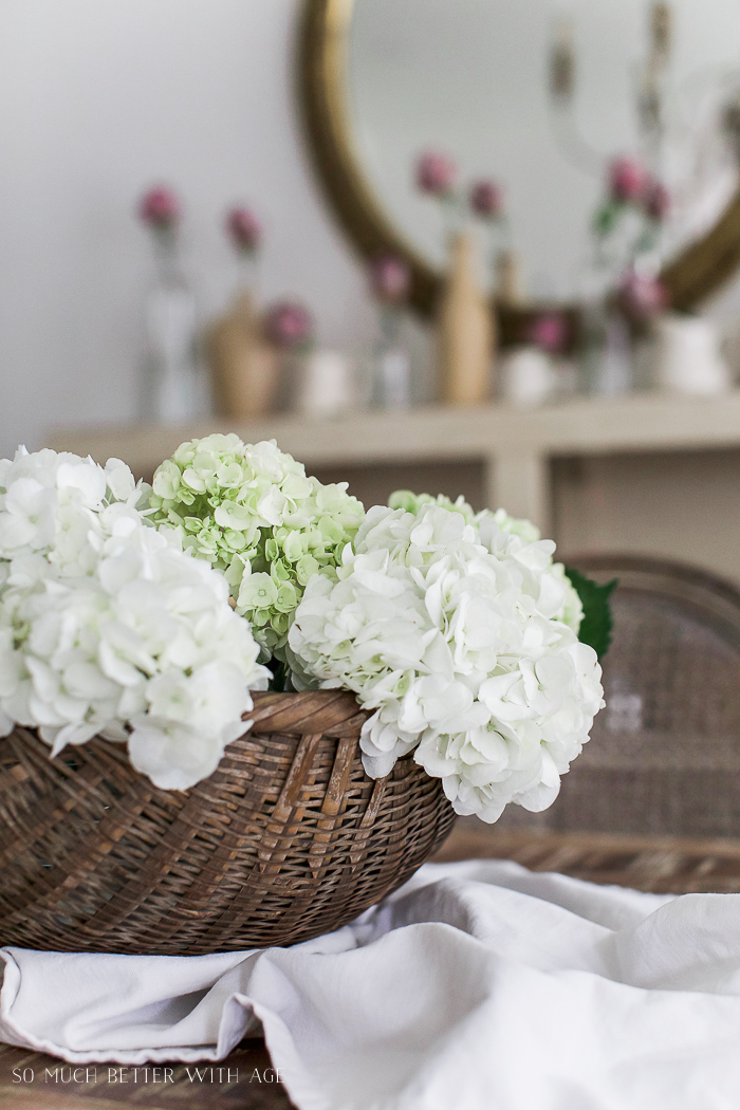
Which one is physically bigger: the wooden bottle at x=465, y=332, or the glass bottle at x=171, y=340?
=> glass bottle
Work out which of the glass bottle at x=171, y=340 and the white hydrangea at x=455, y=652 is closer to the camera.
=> white hydrangea
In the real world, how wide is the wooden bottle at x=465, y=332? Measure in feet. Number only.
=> 0.2
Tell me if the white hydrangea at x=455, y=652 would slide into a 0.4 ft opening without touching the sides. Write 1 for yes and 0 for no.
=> 0
